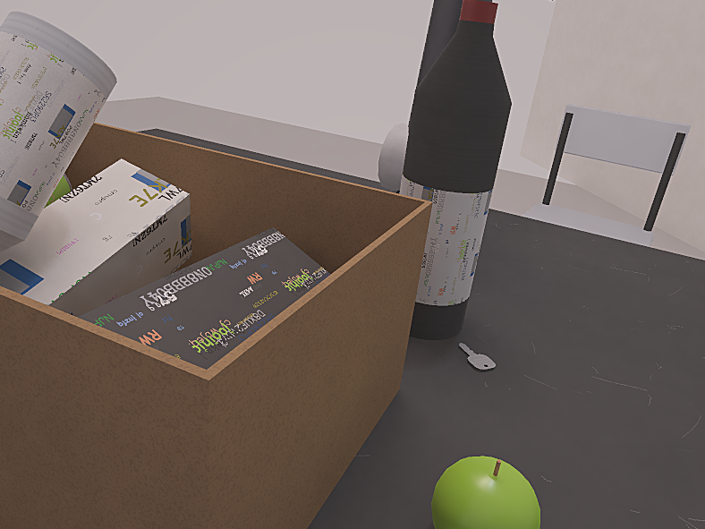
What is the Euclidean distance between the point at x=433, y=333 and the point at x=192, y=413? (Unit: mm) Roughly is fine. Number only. 383
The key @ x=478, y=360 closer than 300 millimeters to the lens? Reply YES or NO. NO.
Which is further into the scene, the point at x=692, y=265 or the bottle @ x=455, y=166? point at x=692, y=265
